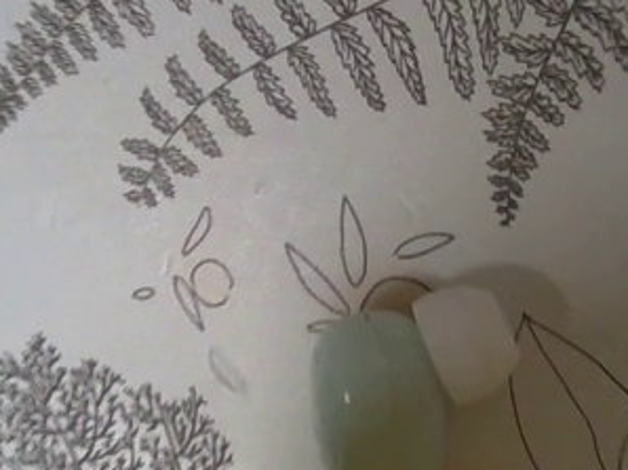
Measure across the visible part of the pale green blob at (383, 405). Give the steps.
Actual size ≈ 1.6 cm
Opposite edges: (317, 405), (447, 405)
Size in the image = 447 - 317 = 130 px
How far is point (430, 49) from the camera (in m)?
0.088
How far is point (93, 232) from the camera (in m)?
0.106
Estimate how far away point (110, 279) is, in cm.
10.7
